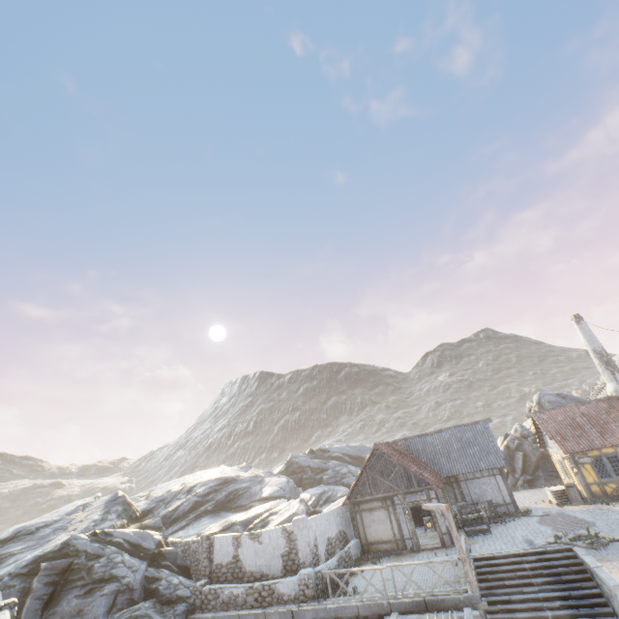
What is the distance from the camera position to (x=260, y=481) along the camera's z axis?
32031mm

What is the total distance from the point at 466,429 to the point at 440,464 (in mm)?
3666

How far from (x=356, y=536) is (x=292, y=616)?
21.4 ft

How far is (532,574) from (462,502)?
8043 mm

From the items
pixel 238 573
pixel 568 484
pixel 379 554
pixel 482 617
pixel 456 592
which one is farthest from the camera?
pixel 568 484

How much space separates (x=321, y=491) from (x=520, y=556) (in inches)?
765

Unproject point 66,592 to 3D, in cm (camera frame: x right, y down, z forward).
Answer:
(-1202, 1398, 1530)

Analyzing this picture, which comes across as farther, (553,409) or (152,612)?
(553,409)

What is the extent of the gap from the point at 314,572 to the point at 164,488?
22.4m

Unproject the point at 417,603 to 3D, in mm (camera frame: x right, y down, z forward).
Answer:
(4350, 11841, 12484)

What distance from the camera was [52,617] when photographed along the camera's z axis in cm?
1464

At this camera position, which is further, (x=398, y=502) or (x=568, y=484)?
(x=568, y=484)

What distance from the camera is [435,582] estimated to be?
12.5 meters

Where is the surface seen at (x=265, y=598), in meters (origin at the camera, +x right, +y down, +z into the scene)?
(-2.13, 13.98, 14.99)

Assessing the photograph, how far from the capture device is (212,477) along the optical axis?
31500 mm

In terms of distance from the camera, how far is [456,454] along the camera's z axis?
23328mm

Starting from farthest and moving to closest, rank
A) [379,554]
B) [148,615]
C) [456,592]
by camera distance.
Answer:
[379,554], [148,615], [456,592]

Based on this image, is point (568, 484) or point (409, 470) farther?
point (568, 484)

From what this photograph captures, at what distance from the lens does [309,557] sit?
620 inches

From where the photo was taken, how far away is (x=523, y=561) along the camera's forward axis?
1442 cm

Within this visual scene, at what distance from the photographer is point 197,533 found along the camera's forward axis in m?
22.2

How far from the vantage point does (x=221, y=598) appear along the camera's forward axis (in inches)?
621

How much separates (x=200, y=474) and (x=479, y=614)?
29.0 meters
